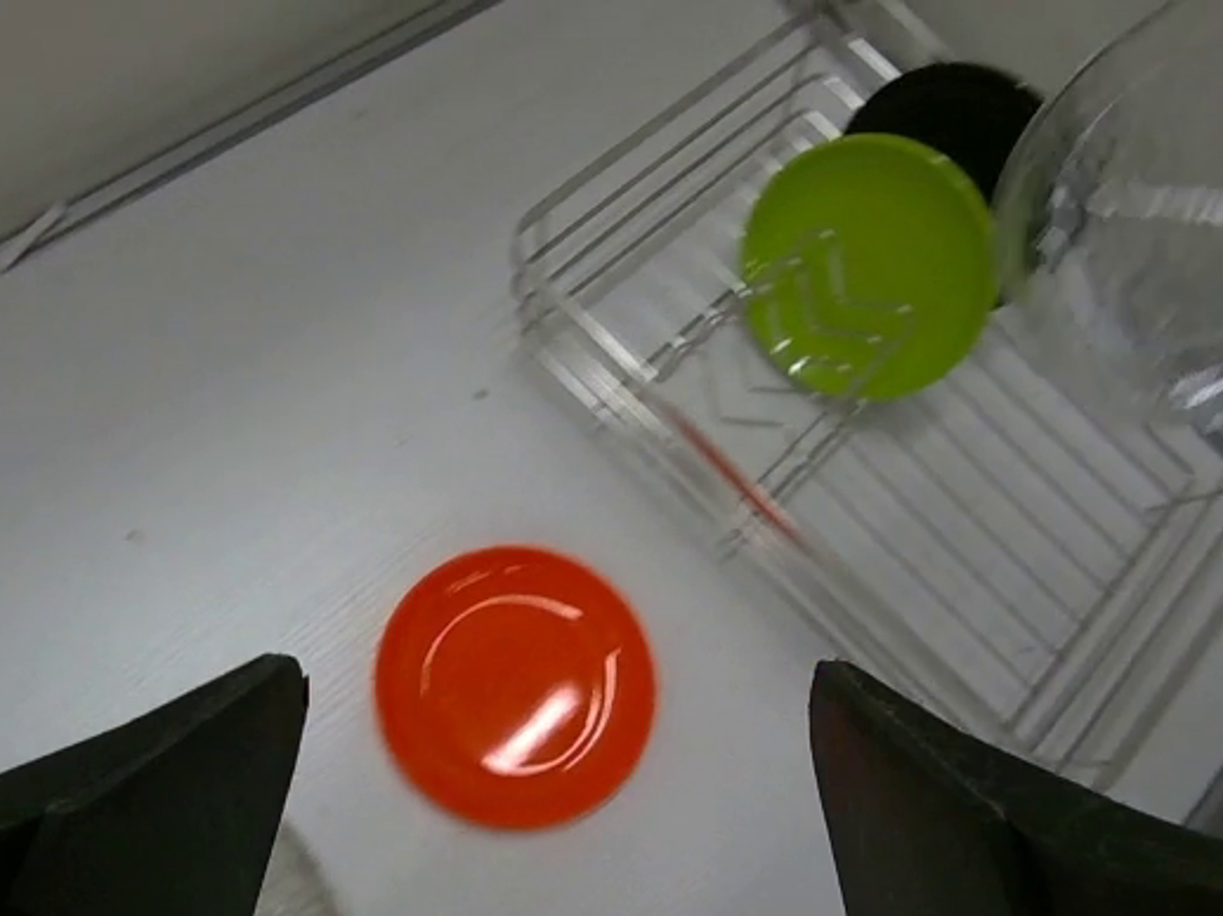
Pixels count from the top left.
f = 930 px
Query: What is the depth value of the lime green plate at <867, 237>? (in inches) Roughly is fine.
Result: 21 in
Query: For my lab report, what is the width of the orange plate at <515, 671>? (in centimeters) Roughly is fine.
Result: 15 cm
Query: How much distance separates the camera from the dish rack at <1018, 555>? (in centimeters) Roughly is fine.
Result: 60 cm
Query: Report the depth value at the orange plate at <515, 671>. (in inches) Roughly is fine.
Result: 20 in
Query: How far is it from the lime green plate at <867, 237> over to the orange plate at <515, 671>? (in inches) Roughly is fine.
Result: 12 in
